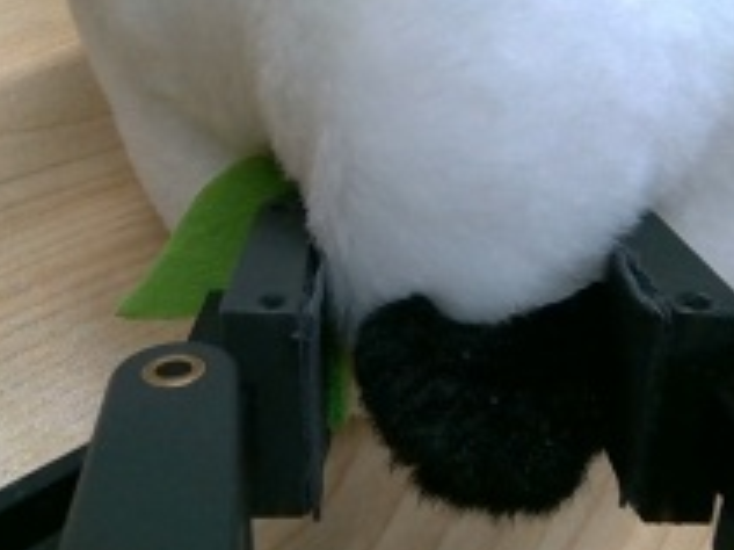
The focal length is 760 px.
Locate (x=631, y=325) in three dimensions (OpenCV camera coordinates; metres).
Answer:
(0.027, 0.005, 0.077)

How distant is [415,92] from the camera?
83 millimetres

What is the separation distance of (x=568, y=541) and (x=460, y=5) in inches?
3.72

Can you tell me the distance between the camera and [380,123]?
7.7 cm

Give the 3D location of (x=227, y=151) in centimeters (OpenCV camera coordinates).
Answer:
(-1.9, -1.7, 10.3)

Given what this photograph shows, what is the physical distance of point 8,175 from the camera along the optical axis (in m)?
0.137

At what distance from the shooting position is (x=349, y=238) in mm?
84

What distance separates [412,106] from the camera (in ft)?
0.270

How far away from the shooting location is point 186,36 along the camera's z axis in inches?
3.63

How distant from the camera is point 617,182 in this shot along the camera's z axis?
0.263 ft

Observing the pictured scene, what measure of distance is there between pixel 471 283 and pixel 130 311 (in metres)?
0.067

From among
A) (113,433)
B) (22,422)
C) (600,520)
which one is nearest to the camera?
(113,433)

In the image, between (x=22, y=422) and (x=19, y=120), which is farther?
(x=19, y=120)

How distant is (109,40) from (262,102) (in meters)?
0.026

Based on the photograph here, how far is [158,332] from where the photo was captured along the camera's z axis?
0.130 meters

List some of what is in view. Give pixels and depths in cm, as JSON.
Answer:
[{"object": "black nose", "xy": [478, 415], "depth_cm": 8.1}]

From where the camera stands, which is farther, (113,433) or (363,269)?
(363,269)

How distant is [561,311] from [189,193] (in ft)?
0.185
